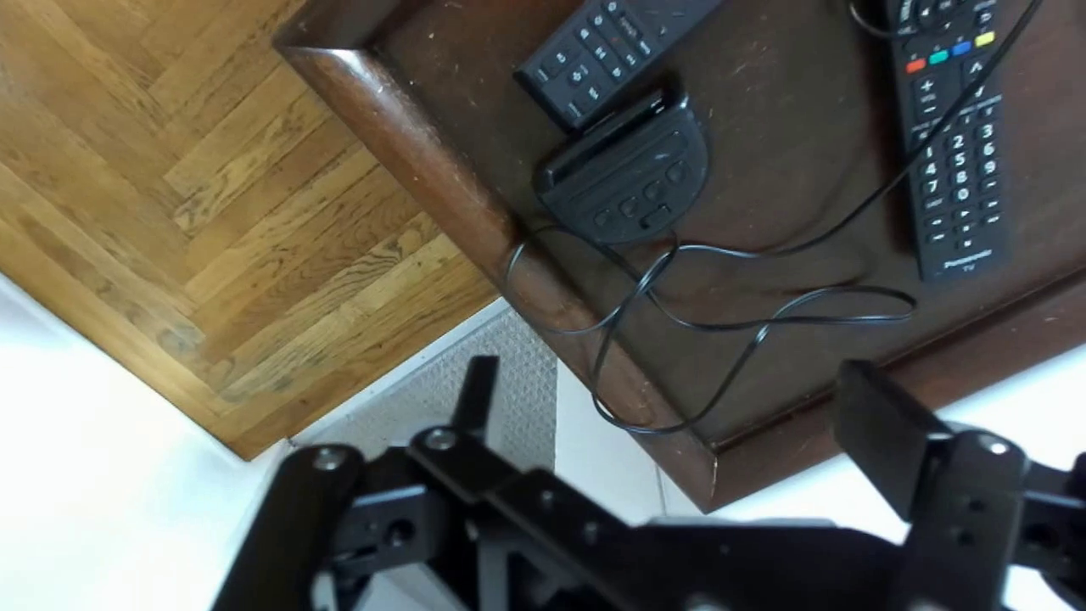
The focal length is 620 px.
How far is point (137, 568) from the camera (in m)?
1.183
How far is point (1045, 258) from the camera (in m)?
0.391
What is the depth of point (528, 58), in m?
0.339
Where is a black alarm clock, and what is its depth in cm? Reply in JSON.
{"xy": [629, 176], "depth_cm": 33.0}
